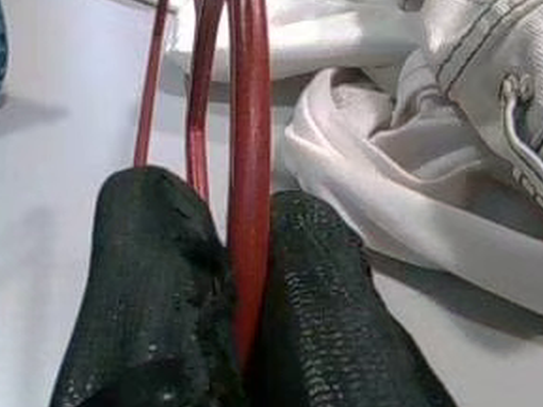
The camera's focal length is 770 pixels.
By my estimate, the spot at x=187, y=328 is six centimetres from the camera.
Measured point to point, the spot at x=408, y=65 and the spot at x=14, y=95 are twenty-one centimetres apart.
The spot at x=14, y=95 appears at a camera distance of thirty-eight centimetres.
Between the spot at x=104, y=87 and the spot at x=408, y=65, the one closer to the camera is the spot at x=408, y=65.
